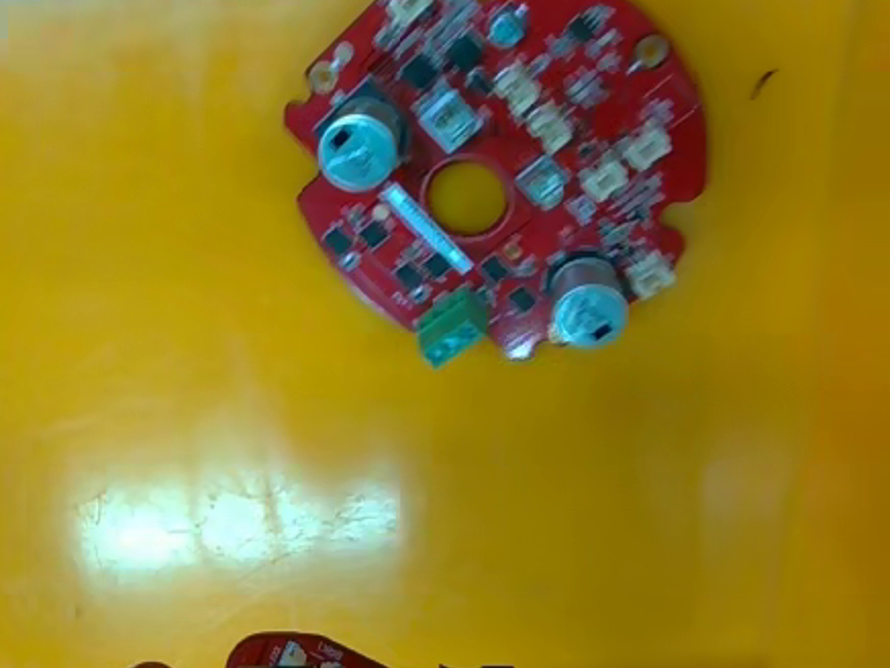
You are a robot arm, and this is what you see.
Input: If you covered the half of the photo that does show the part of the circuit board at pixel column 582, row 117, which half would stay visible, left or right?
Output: Left.
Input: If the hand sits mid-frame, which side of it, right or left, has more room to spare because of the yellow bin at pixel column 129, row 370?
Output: Right.
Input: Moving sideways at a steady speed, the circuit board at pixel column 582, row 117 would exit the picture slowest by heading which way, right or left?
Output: Left.
